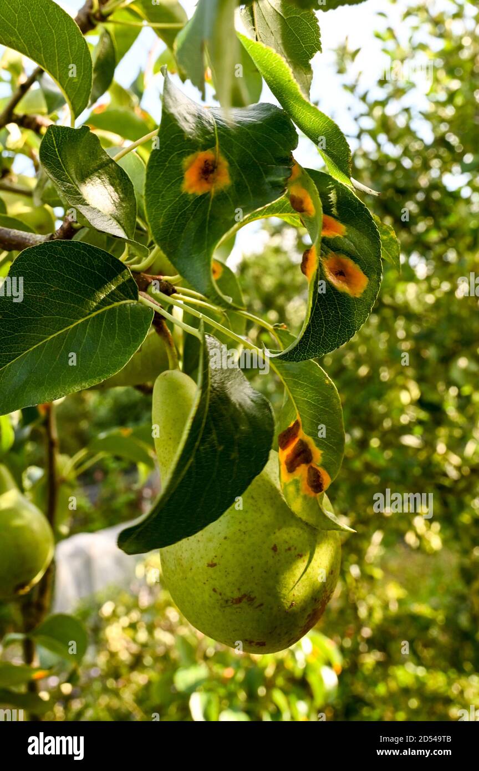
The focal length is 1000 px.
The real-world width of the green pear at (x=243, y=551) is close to 6.5 cm.
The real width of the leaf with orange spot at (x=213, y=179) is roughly 5.6 cm.
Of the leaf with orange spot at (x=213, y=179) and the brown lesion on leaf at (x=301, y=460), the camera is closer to the leaf with orange spot.
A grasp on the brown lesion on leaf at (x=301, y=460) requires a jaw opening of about 1.7 cm.
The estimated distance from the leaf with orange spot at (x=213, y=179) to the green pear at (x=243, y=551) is 13.8 cm.
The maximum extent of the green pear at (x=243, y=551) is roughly 11.2 cm.
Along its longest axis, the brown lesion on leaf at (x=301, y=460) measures 2.8 cm.
